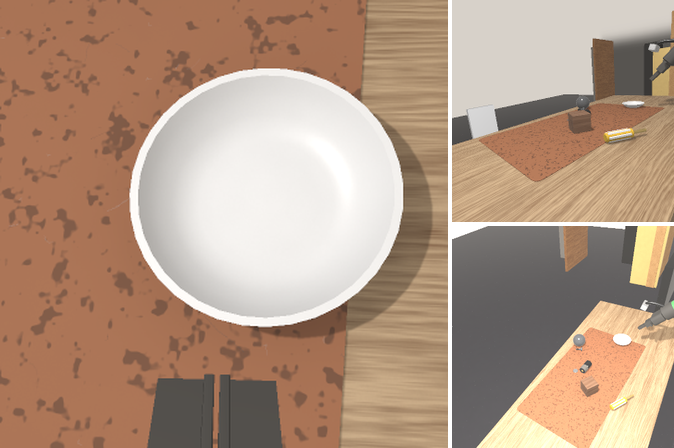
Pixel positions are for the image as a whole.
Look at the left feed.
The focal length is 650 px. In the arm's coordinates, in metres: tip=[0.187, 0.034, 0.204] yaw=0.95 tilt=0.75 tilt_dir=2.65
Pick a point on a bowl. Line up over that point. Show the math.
Bowl: at (266, 197)
Spot straight below the gripper: (256, 413)
Gap right in the picture ≈ 0.003 m
Gap up in the picture ≈ 0.078 m
Picture right, in the arm's axes = (cos(yaw), sin(yaw)) = (cos(0.95), sin(0.95)) = (0.582, 0.813)
Picture up, in the arm's axes = (-sin(yaw), cos(yaw)) = (-0.813, 0.582)
Move = gap right × picture right + gap up × picture up = 0.003 × (0.582, 0.813) + 0.078 × (-0.813, 0.582) = (-0.062, 0.048) m
Target = tip + move = (0.187, 0.034) + (-0.062, 0.048) = (0.125, 0.082) m
Length of the move = √((-0.062)² + 0.048²) = 0.078 m
Lined up to begin with (within 0.02 m)? 0.078 ≥ 0.02, so no
